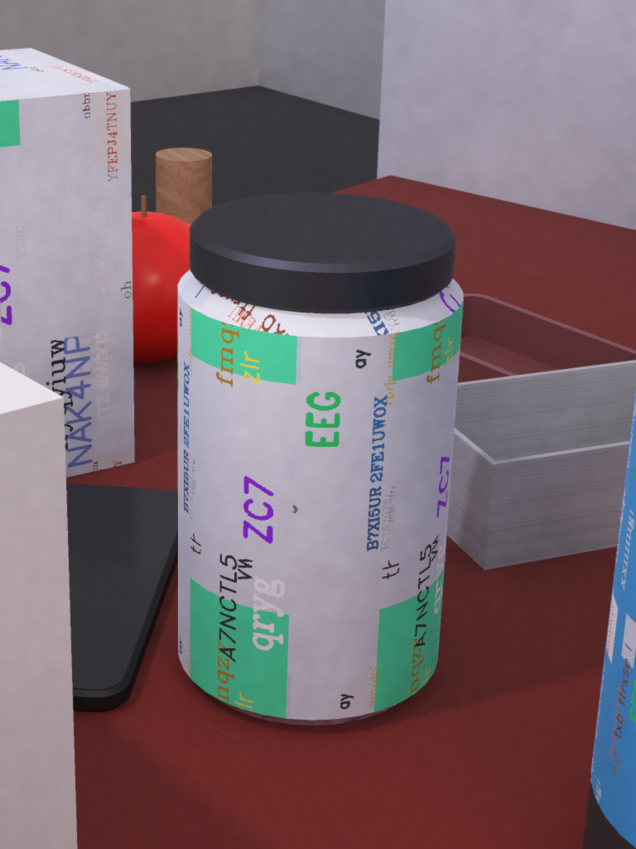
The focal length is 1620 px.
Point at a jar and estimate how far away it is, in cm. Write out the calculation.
Position in the image: (315, 452)
Edge pixels: (320, 192), (320, 725)
Apparent size = 725 - 192 = 533 px
Actual size ≈ 16.9 cm
Distance from the camera = focal length · actual size / apparent size = 1620 · 16.9 / 533 = 51.4 cm
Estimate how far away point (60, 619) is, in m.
0.332
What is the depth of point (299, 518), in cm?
48.1
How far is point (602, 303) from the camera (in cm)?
91.6
